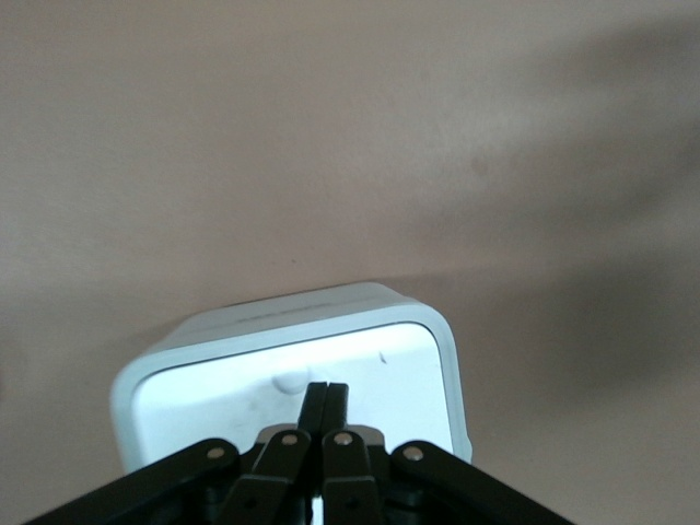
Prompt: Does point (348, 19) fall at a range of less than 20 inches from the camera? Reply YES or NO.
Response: YES.

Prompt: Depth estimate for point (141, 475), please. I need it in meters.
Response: 0.101 meters.

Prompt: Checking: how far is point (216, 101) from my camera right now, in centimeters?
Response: 27.4 centimeters.

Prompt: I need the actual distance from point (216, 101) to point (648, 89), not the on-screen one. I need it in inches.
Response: 12.3 inches.

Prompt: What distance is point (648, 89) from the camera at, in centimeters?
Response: 31.3 centimeters.

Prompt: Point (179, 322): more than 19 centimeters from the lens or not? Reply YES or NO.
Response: YES.

